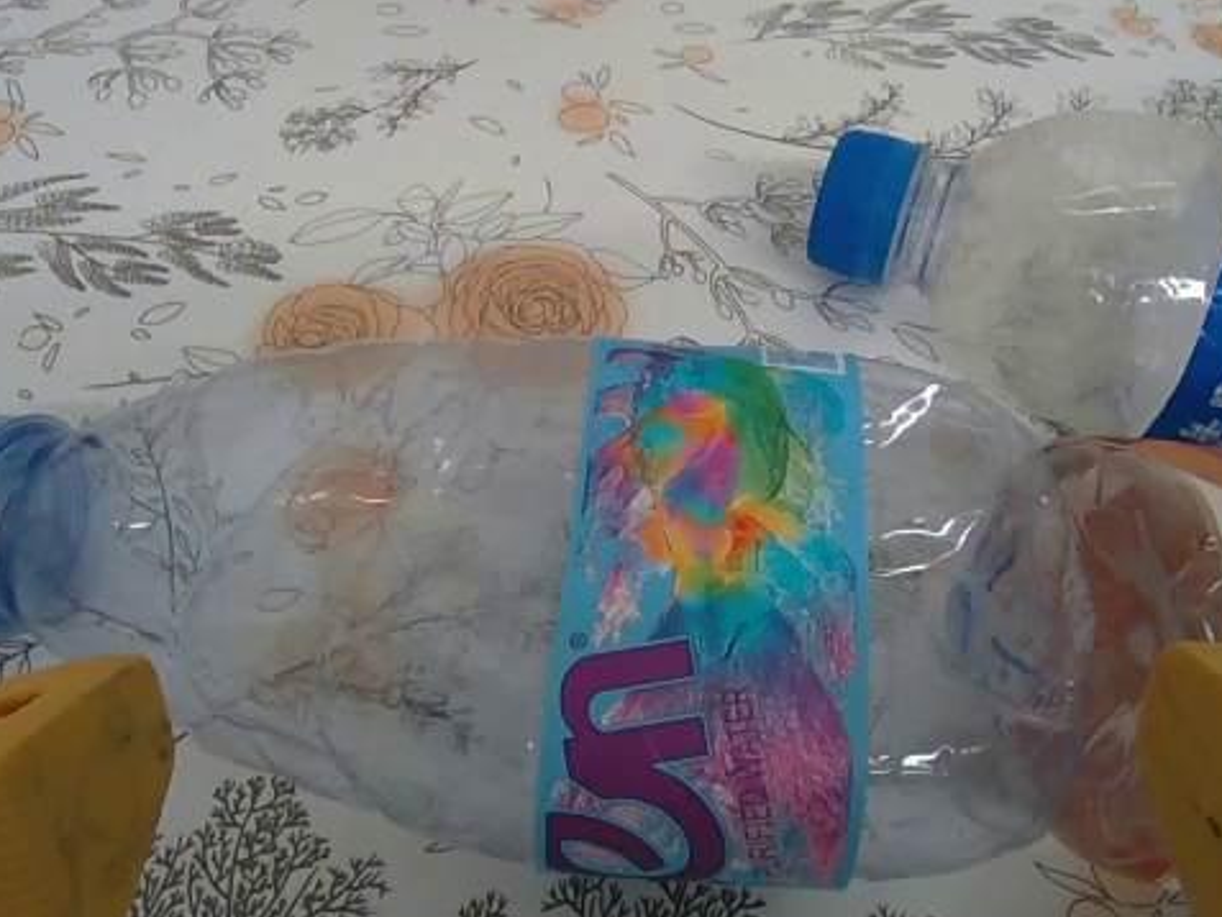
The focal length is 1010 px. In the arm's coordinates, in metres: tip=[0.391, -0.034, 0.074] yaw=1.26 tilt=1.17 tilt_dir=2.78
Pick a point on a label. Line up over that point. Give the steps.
Label: at (708, 697)
Where the gripper would land: (629, 793)
Gap right in the picture ≈ 0.009 m
Gap up in the picture ≈ 0.009 m
Picture right, in the arm's axes = (cos(yaw), sin(yaw)) = (cos(1.26), sin(1.26)) = (0.306, 0.952)
Picture up, in the arm's axes = (-sin(yaw), cos(yaw)) = (-0.952, 0.306)
Move = gap right × picture right + gap up × picture up = 0.009 × (0.306, 0.952) + 0.009 × (-0.952, 0.306) = (-0.006, 0.011) m
New position = tip + move = (0.391, -0.034) + (-0.006, 0.011) = (0.385, -0.023) m
Length of the move = √((-0.006)² + 0.011²) = 0.013 m
Lined up before moving (within 0.02 m)? 0.013 < 0.02, so yes
